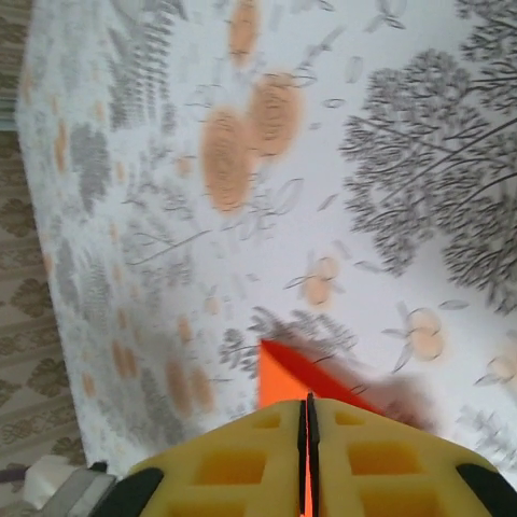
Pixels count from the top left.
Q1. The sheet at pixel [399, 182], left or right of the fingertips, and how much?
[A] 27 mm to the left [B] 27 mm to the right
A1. [B]

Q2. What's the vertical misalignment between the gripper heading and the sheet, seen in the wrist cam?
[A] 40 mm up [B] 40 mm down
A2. [A]

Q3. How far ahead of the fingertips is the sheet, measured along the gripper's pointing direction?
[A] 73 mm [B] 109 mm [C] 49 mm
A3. [C]

